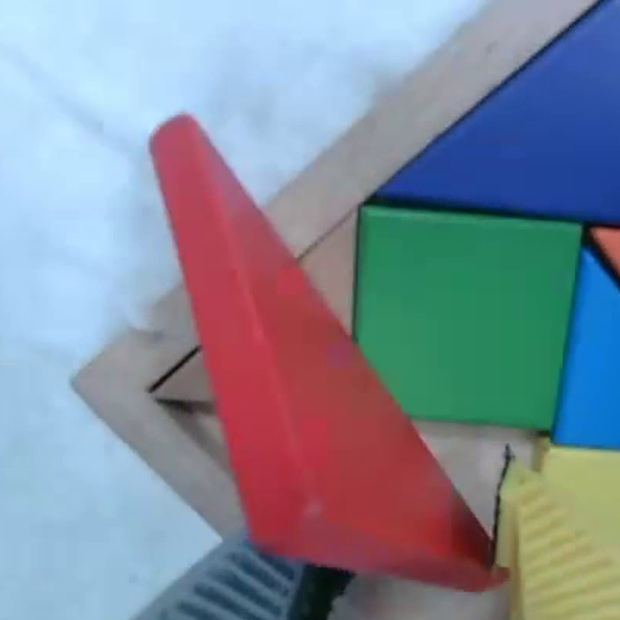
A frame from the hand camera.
[request] For someone facing the lens head-on, which arm, left or right, could reach the green square without crossing their body?
[reply] Left
[request] If the image is split into two equal columns numbered 0 and 1 from the left, which holds the green square, column 1 or column 0?
[reply] Column 1
